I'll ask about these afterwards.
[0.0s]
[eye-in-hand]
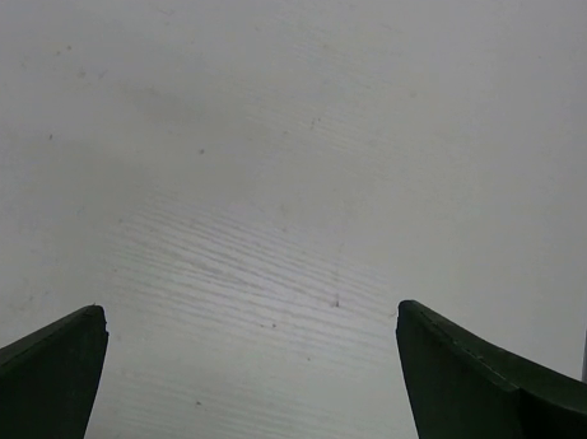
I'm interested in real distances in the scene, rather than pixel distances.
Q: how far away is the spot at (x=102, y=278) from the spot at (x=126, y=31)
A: 0.157 meters.
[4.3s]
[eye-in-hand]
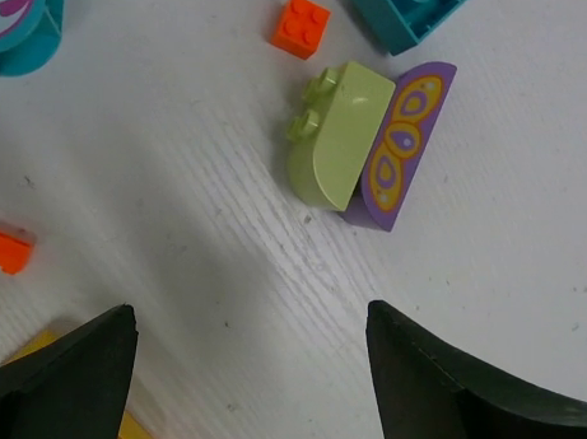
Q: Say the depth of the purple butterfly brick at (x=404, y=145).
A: 0.179 meters.
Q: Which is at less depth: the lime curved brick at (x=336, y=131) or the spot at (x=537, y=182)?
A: The lime curved brick at (x=336, y=131).
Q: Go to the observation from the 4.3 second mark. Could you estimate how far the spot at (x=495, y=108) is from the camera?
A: 0.225 meters.
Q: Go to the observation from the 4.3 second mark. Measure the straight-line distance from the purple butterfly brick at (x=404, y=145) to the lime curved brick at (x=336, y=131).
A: 0.025 meters.
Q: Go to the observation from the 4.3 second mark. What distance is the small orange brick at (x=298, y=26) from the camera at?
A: 0.184 meters.
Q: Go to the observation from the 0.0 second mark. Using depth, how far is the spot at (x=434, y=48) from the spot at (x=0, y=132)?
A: 0.296 meters.
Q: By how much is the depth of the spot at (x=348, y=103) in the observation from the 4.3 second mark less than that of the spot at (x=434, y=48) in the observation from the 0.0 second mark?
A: 0.206 meters.
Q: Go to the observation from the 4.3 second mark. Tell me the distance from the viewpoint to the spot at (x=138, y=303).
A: 0.187 meters.
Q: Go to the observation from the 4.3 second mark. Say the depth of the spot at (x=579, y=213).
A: 0.242 meters.
